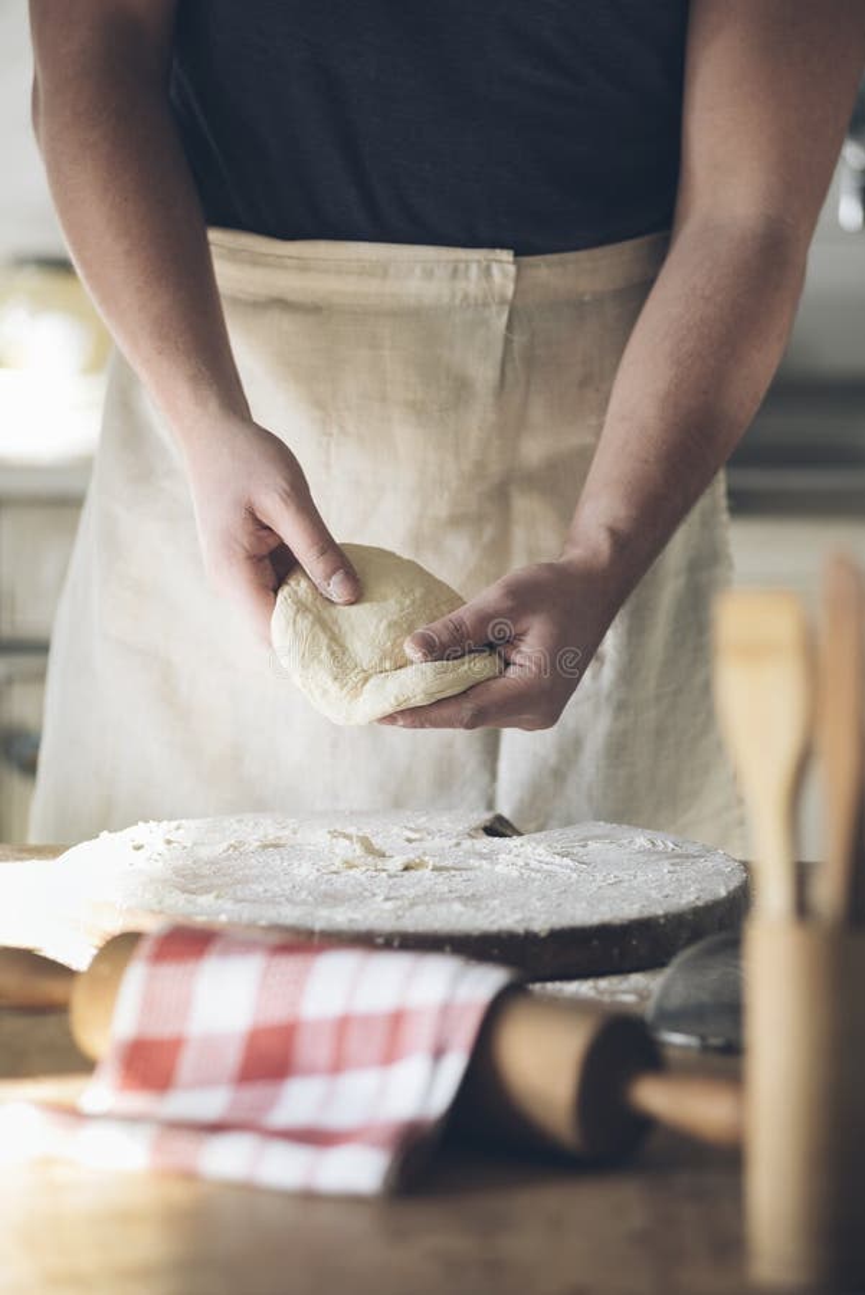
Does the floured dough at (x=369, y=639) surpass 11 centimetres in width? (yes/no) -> yes
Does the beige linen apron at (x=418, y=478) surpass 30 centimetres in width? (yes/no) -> yes
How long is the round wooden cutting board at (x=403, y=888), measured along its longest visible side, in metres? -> around 0.432 metres
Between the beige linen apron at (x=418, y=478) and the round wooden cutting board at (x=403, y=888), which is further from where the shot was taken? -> the beige linen apron
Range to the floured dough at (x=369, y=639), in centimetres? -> around 158.7 centimetres
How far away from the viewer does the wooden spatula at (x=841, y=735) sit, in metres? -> around 0.988 metres
